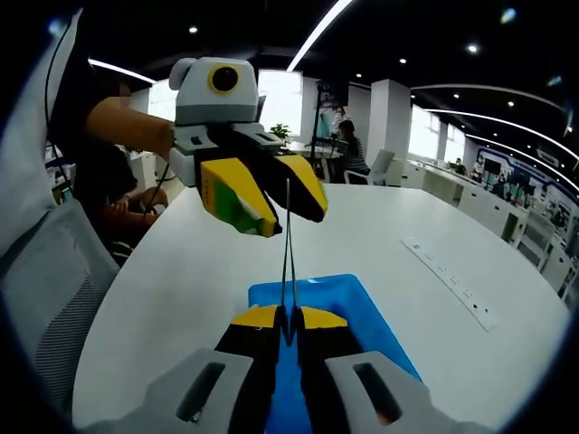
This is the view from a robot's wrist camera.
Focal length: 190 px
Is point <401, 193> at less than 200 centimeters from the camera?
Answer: Yes
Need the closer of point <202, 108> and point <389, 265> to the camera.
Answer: Point <202, 108>
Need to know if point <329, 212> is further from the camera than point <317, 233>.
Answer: Yes
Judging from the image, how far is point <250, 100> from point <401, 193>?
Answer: 80.6 centimeters
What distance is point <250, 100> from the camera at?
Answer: 14.5 centimeters
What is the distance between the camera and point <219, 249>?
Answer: 32.2 centimeters
